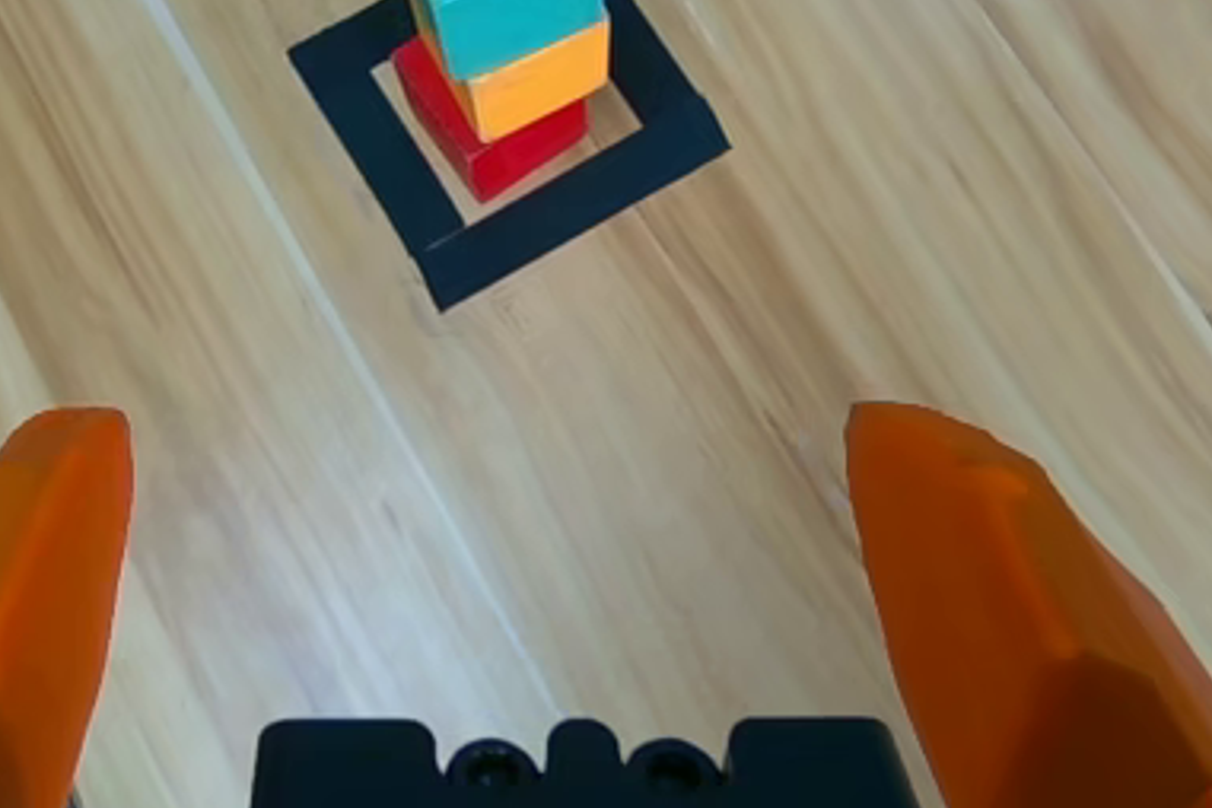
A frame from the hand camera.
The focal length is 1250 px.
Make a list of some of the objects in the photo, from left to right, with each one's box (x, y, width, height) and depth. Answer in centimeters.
- red cube: [391, 35, 198, 169]; 36.7 cm
- orange cube: [449, 16, 162, 127]; 31.8 cm

